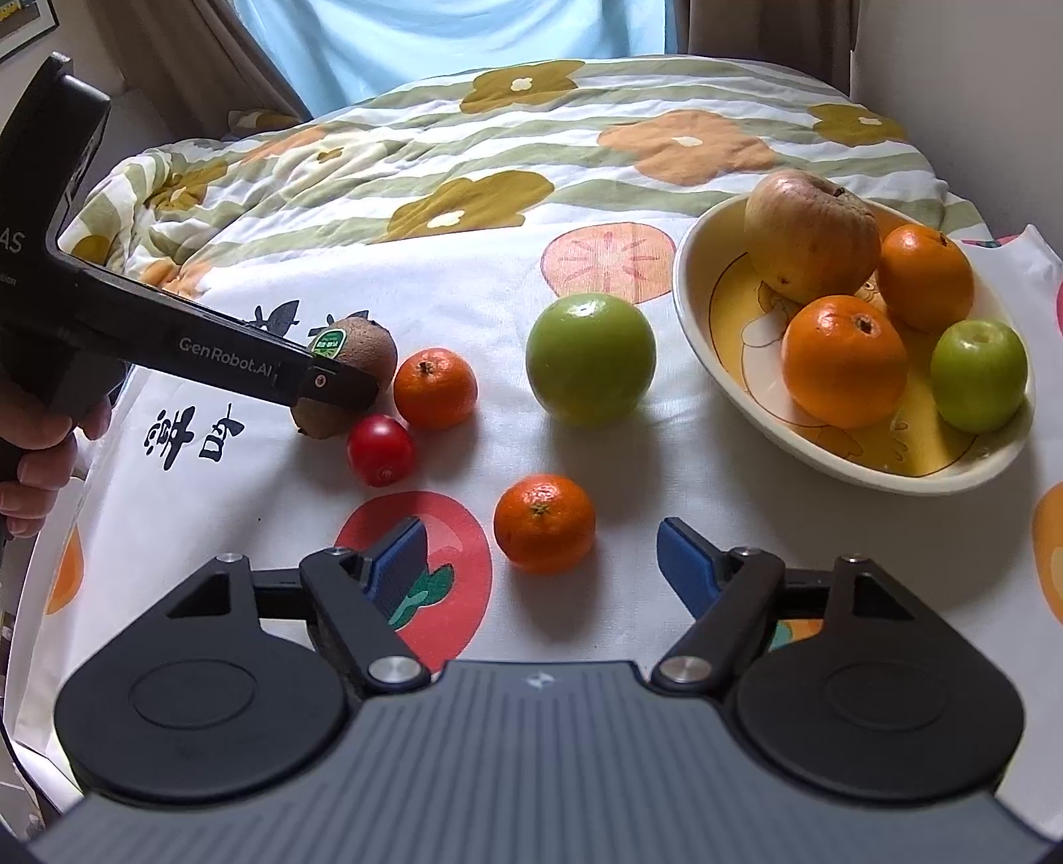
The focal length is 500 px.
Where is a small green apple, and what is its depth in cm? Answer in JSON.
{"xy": [592, 349], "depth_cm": 18.7}
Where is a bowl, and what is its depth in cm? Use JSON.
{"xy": [732, 319], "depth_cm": 23.0}
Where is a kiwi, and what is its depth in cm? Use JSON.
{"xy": [367, 349], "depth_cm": 21.8}
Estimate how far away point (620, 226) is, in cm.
30.0
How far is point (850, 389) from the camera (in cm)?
16.1
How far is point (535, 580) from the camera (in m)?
0.180
